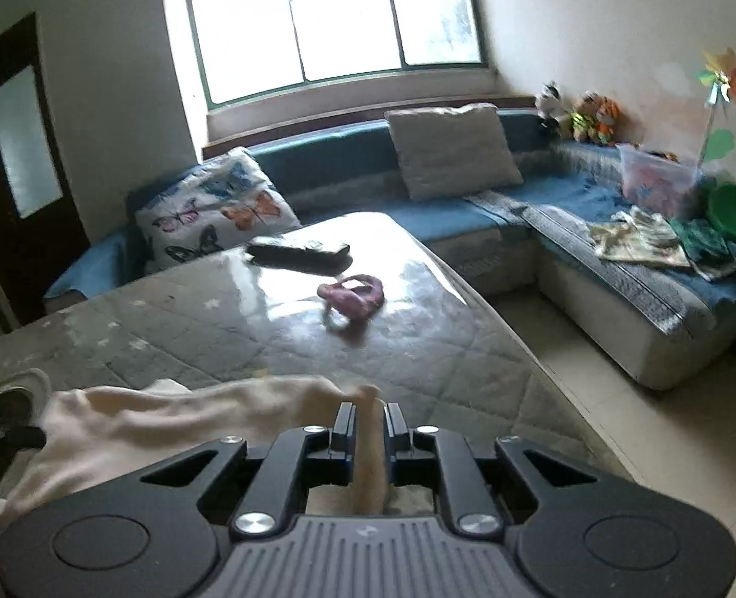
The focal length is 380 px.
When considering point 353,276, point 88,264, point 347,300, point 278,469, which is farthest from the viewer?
point 88,264

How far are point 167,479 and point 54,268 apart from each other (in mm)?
2692

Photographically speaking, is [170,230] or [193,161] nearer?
[170,230]

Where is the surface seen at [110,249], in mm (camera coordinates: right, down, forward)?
(-1154, -241, 1418)

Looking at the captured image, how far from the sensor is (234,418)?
214 millimetres

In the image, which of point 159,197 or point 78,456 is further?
point 159,197

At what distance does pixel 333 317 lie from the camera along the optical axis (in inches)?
13.71

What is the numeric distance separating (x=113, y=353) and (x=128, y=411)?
0.174 metres

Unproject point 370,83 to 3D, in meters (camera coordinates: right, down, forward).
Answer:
(0.018, -1.460, 2.276)

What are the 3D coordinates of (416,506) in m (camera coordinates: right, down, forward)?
(0.024, 0.102, 0.167)

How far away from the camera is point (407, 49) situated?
2322mm

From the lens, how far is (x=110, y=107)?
1460 millimetres

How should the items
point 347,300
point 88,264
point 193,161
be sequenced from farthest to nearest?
point 193,161 → point 88,264 → point 347,300

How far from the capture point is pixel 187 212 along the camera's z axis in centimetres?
144.6

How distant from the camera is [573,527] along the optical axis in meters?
0.048

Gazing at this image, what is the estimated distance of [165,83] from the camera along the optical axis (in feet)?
4.940

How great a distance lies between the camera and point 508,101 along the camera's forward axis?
2156 mm

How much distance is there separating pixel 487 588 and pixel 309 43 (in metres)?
2.843

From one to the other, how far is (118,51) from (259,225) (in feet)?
4.319

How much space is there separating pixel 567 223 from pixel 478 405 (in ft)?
4.094

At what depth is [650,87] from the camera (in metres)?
1.180

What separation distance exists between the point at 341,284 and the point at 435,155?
1.558m
